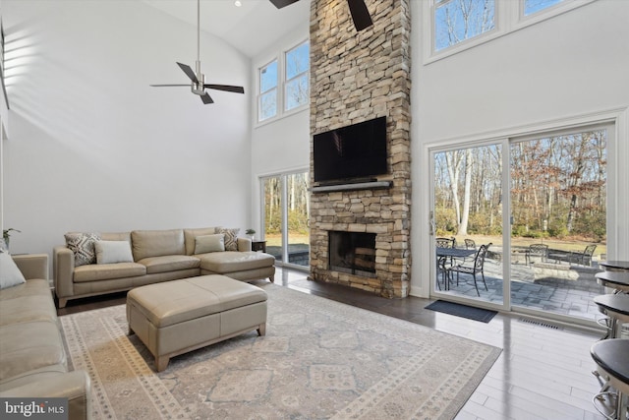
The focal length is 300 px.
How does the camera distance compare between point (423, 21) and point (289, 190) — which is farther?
point (289, 190)

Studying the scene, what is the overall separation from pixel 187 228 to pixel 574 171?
19.7ft

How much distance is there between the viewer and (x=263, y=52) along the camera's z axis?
22.9 ft

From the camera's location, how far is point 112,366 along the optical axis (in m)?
2.33

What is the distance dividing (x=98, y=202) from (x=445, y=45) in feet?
19.4

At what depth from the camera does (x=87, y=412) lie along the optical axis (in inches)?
42.4

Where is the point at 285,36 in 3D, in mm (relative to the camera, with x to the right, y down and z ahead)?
(-622, -3712, 6465)

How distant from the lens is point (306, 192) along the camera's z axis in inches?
237

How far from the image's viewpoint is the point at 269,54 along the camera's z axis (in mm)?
6844

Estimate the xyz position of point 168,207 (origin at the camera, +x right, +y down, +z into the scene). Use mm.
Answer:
(-2863, -58, 5910)

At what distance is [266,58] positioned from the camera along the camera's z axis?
6922 millimetres

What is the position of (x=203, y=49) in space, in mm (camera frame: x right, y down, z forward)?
(-2367, -3429, 6449)

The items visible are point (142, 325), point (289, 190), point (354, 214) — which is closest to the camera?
point (142, 325)

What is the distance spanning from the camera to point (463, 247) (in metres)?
3.90

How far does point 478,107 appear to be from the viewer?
12.1 ft

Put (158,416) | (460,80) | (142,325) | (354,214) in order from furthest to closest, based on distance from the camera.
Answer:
(354,214) → (460,80) → (142,325) → (158,416)

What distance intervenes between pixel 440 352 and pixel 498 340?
0.66 metres

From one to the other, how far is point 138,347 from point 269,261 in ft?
8.43

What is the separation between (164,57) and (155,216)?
3.09 metres

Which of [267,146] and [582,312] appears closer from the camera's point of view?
[582,312]

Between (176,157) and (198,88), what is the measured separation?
9.00 feet

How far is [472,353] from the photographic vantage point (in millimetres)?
2516

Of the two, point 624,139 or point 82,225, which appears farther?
point 82,225
